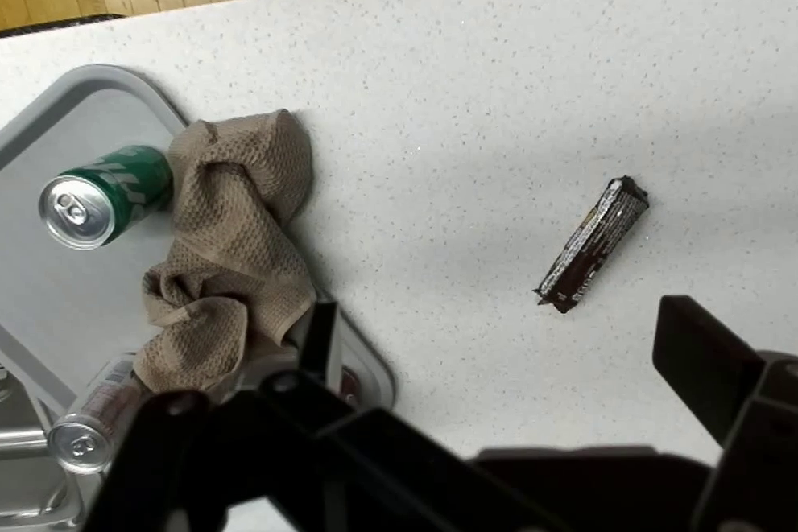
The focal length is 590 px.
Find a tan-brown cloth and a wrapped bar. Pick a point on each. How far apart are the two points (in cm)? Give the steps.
Tan-brown cloth: at (233, 221), depth ~ 45.2 cm
Wrapped bar: at (593, 245), depth ~ 48.1 cm
Gap across the image ~ 28.7 cm
Depth gap = 48.1 - 45.2 = 2.9 cm
Straight-line distance = sqrt(gap across the image**2 + depth gap**2) = sqrt(28.7**2 + 2.9**2) = 28.8 cm
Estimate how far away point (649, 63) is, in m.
0.45
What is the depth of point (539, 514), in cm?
7.2
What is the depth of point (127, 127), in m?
0.49
